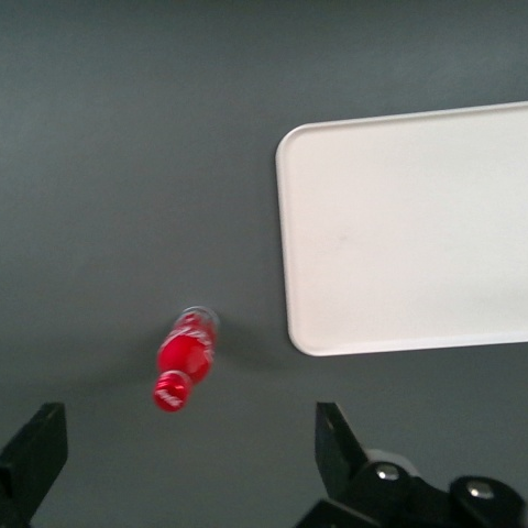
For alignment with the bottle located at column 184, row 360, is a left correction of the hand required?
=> Yes
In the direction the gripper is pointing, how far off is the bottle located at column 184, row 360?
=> About 22.4 cm
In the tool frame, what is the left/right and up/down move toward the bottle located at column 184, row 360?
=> Left by 1.7 cm, down by 6.3 cm
